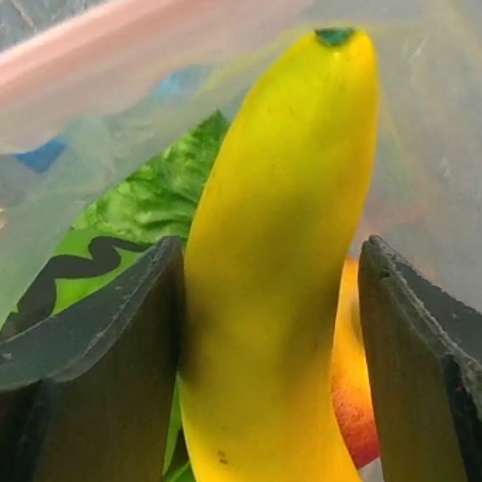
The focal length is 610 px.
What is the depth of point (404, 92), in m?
0.36
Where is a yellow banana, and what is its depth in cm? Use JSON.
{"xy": [287, 183], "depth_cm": 11.6}
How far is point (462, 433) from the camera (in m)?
0.06
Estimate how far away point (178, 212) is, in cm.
23.1
